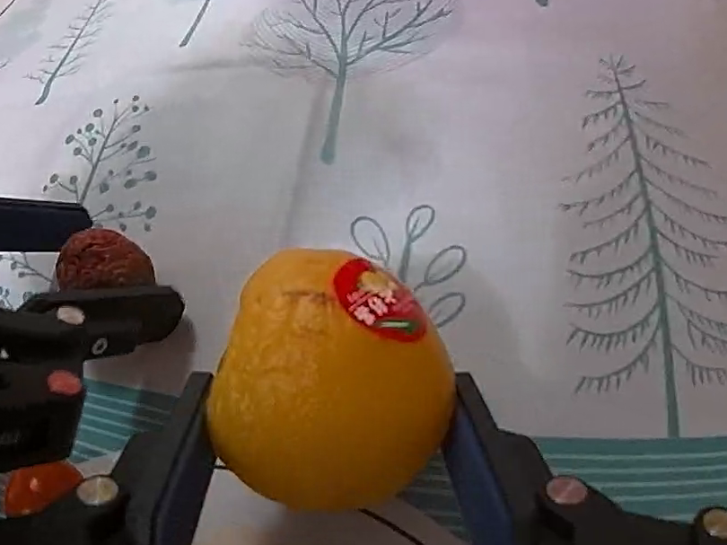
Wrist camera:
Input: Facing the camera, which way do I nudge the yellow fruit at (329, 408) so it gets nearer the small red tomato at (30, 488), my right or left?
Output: right
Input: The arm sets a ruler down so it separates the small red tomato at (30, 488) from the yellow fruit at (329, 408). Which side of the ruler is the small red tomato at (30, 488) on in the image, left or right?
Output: left
